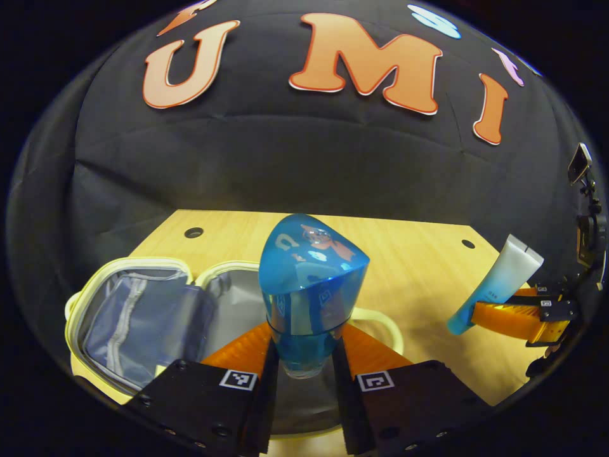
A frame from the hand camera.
**Question:** Need the closer of the point at (232, 372) and the point at (240, 242) to the camera.
**Answer:** point at (232, 372)

**Question:** What's the z-distance of the point at (276, 220) from the camera? (in mm) Digits only.
**Answer:** 563

**Question:** Could you estimate how far the point at (158, 136) is from the camera? (in mm) Digits only.
**Answer:** 361

